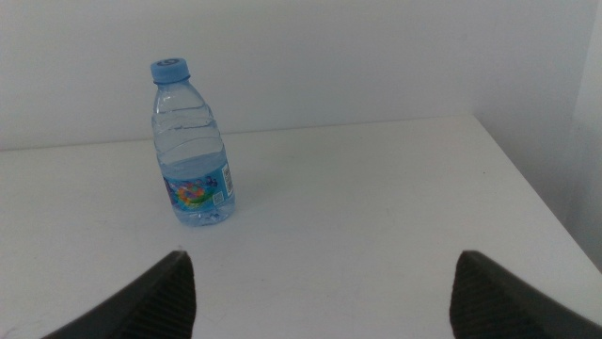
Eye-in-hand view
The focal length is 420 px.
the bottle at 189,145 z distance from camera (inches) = 16.1
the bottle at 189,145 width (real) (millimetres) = 63
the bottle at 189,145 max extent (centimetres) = 16.9
